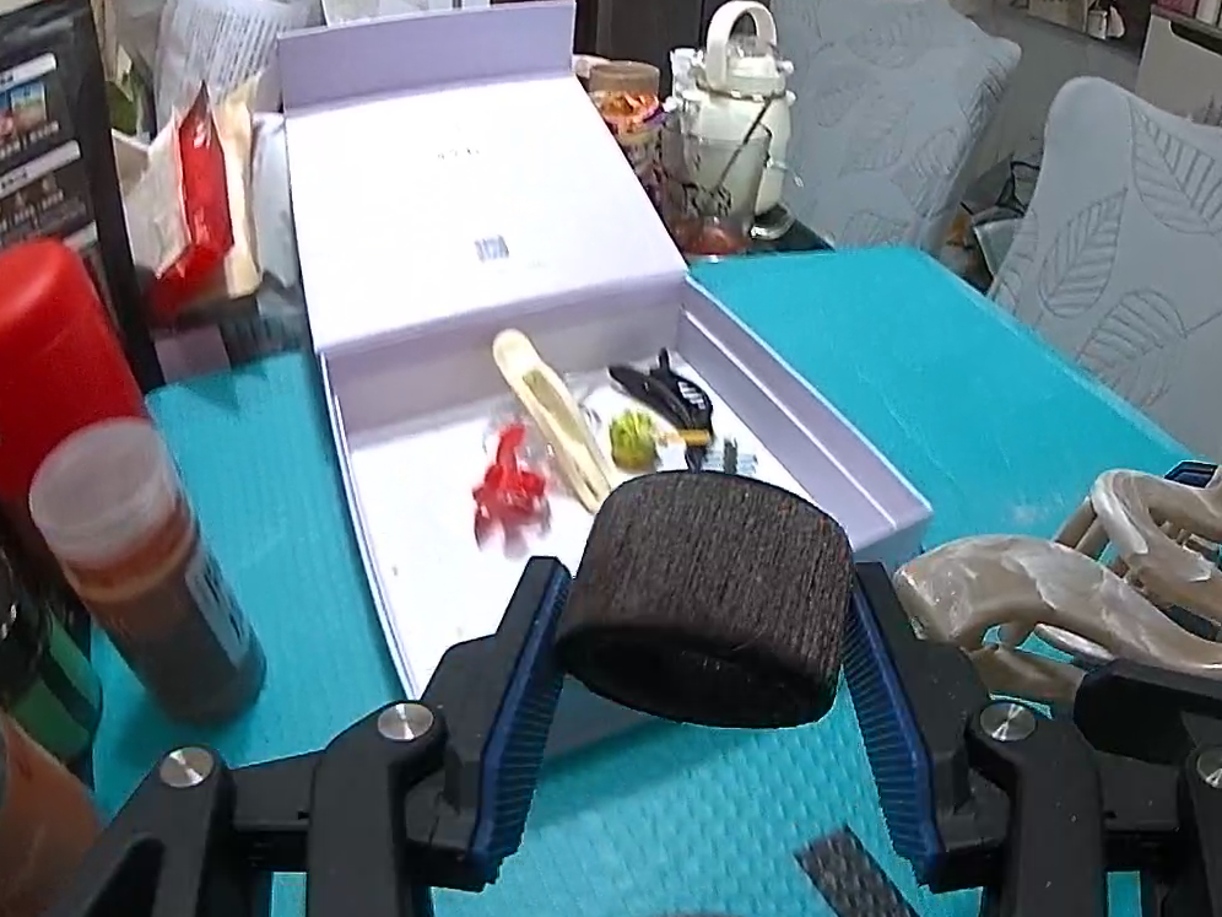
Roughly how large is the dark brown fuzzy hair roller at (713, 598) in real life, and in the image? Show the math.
Physical size ≈ 3.7 cm
Endpoints: (577, 576), (844, 621)
Size in the image = √((844 − 577)² + (621 − 576)²) = 271 px
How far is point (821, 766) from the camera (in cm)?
26.2
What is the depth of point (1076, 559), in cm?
11.7
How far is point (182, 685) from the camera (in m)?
0.221
